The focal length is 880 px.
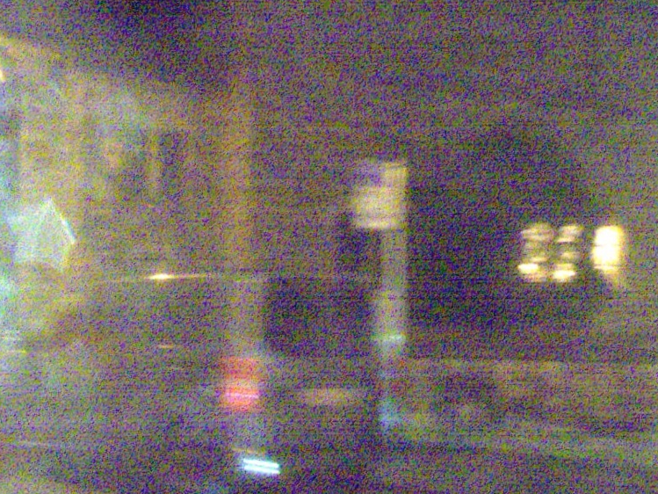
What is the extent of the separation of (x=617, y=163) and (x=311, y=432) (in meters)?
16.9

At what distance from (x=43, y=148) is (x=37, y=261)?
3.12 metres

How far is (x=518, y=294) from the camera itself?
16890mm

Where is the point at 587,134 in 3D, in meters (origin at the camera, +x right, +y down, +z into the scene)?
(6.32, -2.66, 21.23)

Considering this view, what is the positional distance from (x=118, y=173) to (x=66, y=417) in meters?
12.5

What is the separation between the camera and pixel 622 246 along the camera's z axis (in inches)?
845

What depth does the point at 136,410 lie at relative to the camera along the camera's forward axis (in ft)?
22.9

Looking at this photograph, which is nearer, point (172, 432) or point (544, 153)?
point (172, 432)

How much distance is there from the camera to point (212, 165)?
20497 millimetres

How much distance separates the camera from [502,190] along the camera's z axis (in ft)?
55.9

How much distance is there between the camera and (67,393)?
7905 millimetres

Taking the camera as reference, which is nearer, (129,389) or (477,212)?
(129,389)

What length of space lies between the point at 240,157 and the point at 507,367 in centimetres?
1106

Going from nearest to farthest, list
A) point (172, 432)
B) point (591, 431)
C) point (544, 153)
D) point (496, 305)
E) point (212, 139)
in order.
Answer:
point (172, 432) < point (591, 431) < point (496, 305) < point (544, 153) < point (212, 139)

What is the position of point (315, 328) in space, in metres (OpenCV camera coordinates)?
(-0.09, 0.61, 6.71)

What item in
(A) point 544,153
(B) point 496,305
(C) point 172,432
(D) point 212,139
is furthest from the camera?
(D) point 212,139

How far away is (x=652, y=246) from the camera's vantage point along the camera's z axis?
21684 mm

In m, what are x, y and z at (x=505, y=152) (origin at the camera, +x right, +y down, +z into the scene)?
(3.66, -1.89, 18.09)

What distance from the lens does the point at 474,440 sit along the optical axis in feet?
30.6

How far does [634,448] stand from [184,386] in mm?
4302

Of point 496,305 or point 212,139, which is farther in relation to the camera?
point 212,139

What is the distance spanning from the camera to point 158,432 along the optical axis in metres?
6.78

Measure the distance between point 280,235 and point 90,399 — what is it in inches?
437
